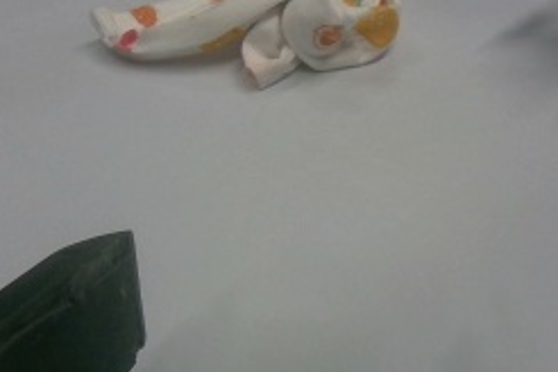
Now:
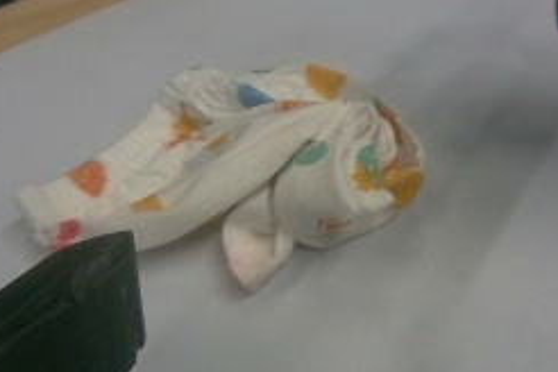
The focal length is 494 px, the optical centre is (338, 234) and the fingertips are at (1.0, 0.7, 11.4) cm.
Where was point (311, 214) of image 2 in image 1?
[309, 25]
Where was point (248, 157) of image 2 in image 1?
out of view
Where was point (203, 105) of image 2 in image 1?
out of view
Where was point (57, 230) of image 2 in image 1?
[120, 37]
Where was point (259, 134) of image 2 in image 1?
out of view
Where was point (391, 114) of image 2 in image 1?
out of view
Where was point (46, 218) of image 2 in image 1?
[113, 28]
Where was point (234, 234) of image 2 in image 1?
[251, 50]
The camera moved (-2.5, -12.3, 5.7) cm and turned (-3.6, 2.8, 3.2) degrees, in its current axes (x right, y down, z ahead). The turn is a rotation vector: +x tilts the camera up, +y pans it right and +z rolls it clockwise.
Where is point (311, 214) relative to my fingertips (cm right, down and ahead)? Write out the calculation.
In image 1: (309, 25)
Lens distortion: small
Corrected for the turn = (309, 25) rotated by (3.6, -2.8, -3.2) degrees = (271, -11)
Shift in y = -11 - 214 = -225 px
Pixels from centre = -11 - 234 = -245 px
Depth = (focal length * move down - pixels from centre * move ahead) / shift = (494 * (-12.3) - (-245) * 5.7) / (-225) = (-6076.2 - (-1396.5)) / (-225) = -4679.7 / (-225) = 20.8 cm
Right of the camera = (x - centre x) * depth / focal length = (311 - 338) * 20.8 / 494 = -1.1 cm
Down from the camera = (y - centre y) * depth / focal length = (214 - 234) * 20.8 / 494 = -0.8 cm
Offset = (right, down, depth) - fingertips = (-1.1, -0.8, 20.8) - (1.0, 0.7, 11.4) = (-2.1, -1.5, 9.4) cm
Between the fingers? no
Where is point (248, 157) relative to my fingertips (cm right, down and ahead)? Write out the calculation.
In image 1: out of view, so can't triangulate
Depth ≈ 20.8 cm
Right of the camera = (x - centre x) * depth / focal length = (248 - 338) * 20.8 / 494 = -3.8 cm
Down from the camera = (y - centre y) * depth / focal length = (157 - 234) * 20.8 / 494 = -3.2 cm
Offset = (right, down, depth) - fingertips = (-3.8, -3.2, 20.8) - (1.0, 0.7, 11.4) = (-4.8, -3.9, 9.4) cm
Between the fingers? no
